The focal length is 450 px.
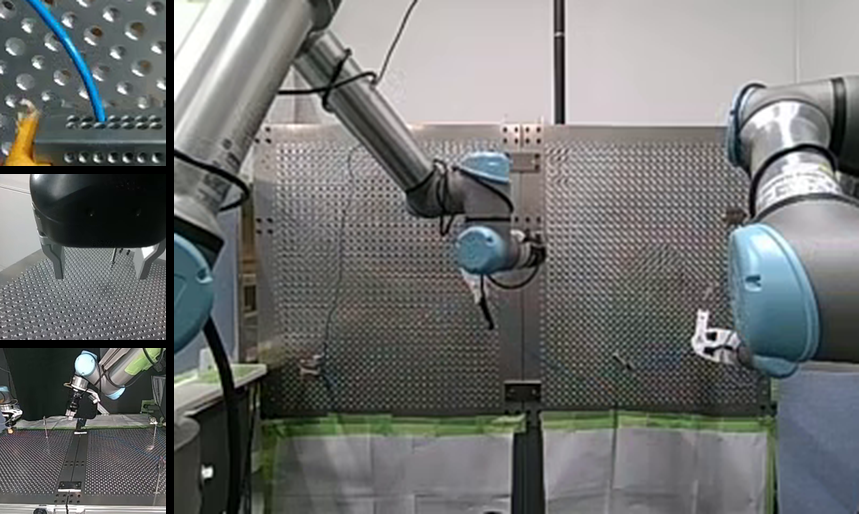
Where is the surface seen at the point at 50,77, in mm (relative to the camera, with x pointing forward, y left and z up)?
(229, 17, 3)

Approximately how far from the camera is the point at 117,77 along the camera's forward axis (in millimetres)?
224

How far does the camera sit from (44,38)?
219 mm

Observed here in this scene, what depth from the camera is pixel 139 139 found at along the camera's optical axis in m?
0.12

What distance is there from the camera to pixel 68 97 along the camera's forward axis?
0.767 ft

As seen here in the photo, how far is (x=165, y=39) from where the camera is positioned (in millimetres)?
210

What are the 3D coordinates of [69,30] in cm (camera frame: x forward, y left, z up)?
(21.6, 0.6, 2.5)

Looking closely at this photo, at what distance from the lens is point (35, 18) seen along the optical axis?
215 millimetres

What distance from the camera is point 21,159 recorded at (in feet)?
0.41

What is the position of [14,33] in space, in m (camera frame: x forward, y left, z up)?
(0.220, 0.033, 0.024)

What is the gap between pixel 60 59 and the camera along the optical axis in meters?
0.22

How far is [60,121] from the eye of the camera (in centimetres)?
12.9
